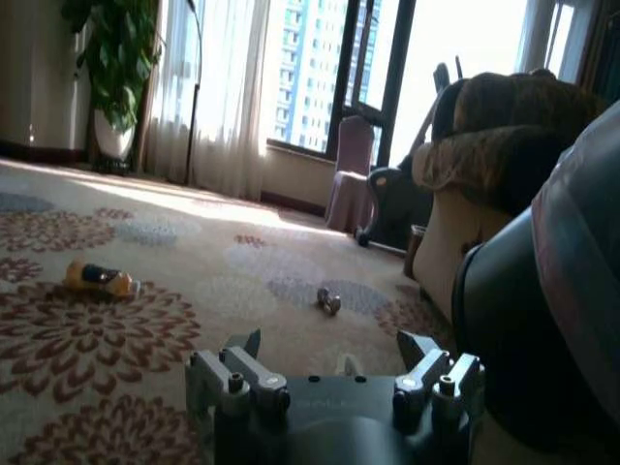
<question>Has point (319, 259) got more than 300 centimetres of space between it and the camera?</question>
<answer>no</answer>
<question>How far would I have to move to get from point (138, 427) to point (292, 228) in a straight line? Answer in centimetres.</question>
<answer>Just about 197.7 centimetres.</answer>
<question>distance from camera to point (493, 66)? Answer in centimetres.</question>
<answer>That's 342.2 centimetres.</answer>
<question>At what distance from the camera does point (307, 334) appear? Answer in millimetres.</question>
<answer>1085 millimetres from the camera.</answer>
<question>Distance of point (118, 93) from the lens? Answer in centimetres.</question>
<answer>Maybe 264.6 centimetres.</answer>
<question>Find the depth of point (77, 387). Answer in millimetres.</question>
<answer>Point (77, 387) sits about 664 millimetres away.</answer>
